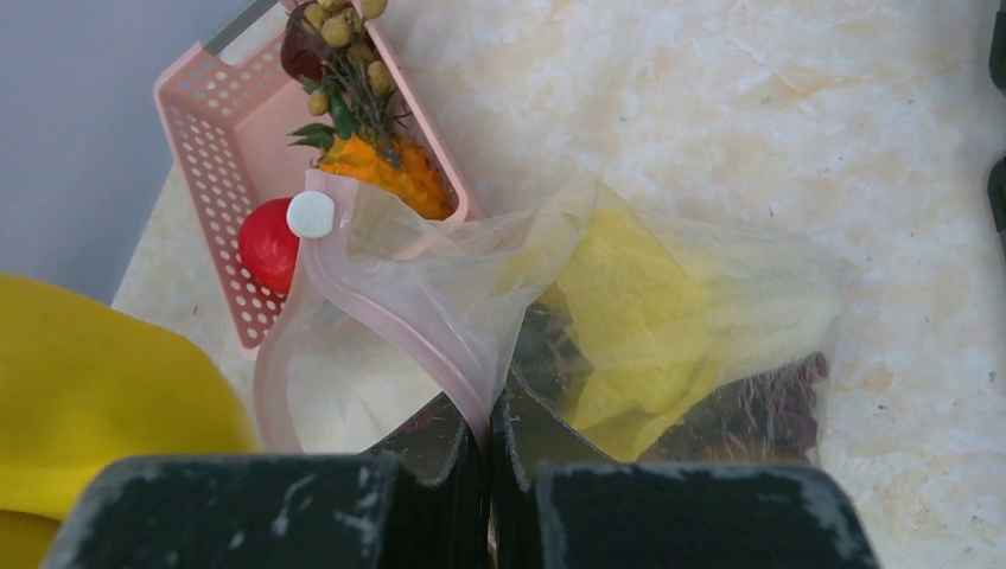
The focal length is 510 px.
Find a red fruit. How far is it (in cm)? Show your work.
Pixel: (267, 240)
Edges: (262, 205), (276, 291)
Apparent size = √((276 - 262)² + (291 - 205)²) = 87 px
Real size ≈ 7.0 cm
Depth = focal length · real size / apparent size = 510 · 7.0 / 87 = 41.0 cm
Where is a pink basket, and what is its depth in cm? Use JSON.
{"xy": [231, 109], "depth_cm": 51.4}
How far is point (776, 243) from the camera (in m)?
0.344
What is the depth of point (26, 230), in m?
0.519
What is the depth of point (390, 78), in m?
0.381
